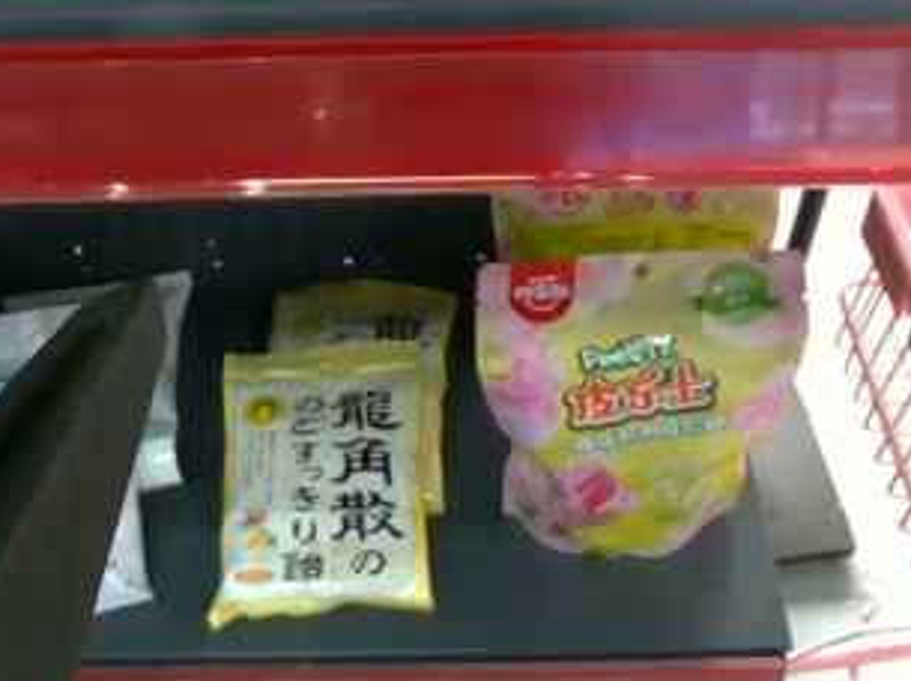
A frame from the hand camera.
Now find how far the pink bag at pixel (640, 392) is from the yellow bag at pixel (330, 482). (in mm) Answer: 218 mm.
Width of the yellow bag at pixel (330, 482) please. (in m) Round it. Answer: 0.14 m.
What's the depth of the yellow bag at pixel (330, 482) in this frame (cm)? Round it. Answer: 64 cm.
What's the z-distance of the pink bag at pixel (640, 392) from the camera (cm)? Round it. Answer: 54 cm.
